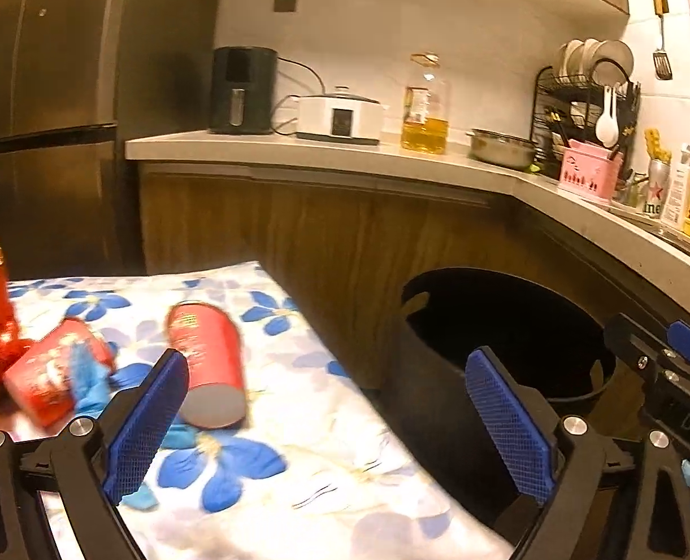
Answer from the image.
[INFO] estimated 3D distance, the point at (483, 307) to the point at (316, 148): 523 millimeters
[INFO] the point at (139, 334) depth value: 321 millimeters
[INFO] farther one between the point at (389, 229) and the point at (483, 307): the point at (389, 229)
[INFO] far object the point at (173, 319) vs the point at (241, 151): the point at (241, 151)
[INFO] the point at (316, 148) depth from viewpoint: 741 millimeters
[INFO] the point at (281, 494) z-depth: 192 millimeters
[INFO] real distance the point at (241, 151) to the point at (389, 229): 397 millimeters
